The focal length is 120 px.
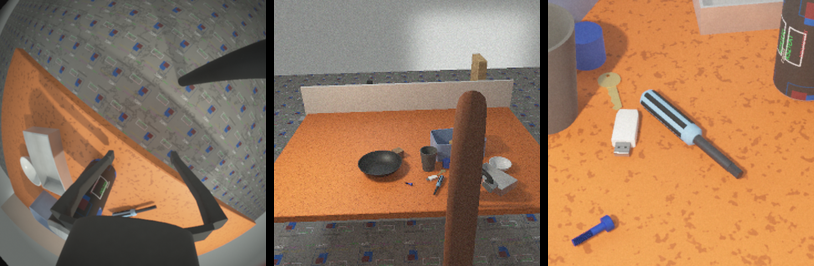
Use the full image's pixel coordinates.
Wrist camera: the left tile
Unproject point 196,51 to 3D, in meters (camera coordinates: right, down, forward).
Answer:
(0.539, -0.726, 0.775)

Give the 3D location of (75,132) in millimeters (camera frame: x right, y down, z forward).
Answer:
(-99, 0, 188)

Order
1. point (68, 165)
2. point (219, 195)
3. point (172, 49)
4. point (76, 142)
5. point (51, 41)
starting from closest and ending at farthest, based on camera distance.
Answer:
point (76, 142)
point (68, 165)
point (172, 49)
point (51, 41)
point (219, 195)

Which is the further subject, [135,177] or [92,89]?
[92,89]

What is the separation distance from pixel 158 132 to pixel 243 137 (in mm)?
1012

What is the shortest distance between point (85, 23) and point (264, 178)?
3386 mm

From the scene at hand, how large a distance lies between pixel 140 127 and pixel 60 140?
0.922 metres

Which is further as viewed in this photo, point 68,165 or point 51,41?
point 51,41

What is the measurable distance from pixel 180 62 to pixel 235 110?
0.731 metres

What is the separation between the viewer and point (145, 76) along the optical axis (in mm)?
936

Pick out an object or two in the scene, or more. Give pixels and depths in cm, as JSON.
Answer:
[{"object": "bowl", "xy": [29, 170], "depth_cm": 24.9}, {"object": "screwdriver", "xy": [133, 212], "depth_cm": 21.8}, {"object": "tray", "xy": [45, 159], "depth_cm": 22.5}]

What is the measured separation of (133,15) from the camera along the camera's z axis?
0.743 metres

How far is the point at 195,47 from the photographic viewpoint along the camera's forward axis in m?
0.763

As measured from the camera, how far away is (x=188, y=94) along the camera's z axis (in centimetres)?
92.3

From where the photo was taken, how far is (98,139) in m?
0.185

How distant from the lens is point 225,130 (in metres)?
0.951

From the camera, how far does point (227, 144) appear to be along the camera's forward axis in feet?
3.261

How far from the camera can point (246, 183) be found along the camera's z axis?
110.7 cm
